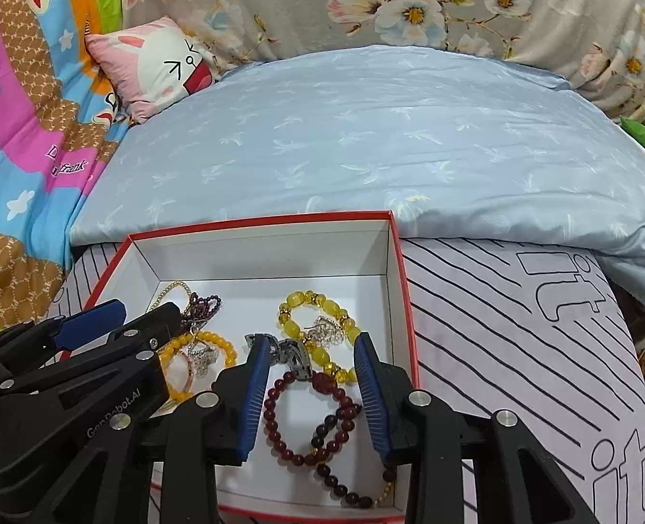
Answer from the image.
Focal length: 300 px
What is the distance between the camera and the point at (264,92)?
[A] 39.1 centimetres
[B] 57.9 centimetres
B
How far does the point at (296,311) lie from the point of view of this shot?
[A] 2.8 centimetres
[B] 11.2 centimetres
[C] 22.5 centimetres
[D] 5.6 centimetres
C
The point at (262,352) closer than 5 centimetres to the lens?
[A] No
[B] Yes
A
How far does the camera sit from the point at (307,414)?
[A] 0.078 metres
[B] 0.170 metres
B
